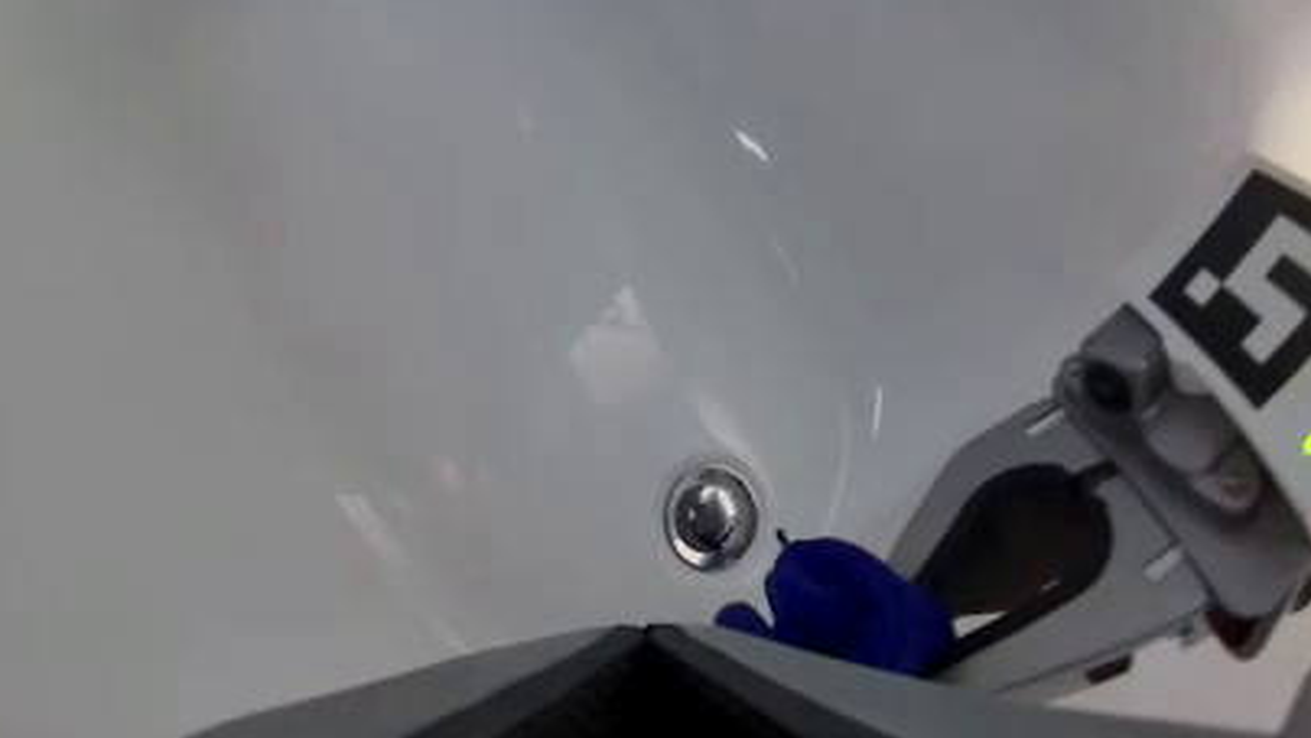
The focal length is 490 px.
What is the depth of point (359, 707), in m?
0.061
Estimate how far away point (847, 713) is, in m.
0.062
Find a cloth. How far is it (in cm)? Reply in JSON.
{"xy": [850, 606], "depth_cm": 13.9}
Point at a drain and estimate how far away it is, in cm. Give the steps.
Position in the image: (714, 518)
Edges: (710, 466), (710, 570)
Size in pixels = 570 − 466 = 104 px
Real size ≈ 6.9 cm
Distance from the camera = focal length × real size / size in pixels = 490 × 6.9 / 104 = 32.5 cm
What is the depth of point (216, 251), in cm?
22.8
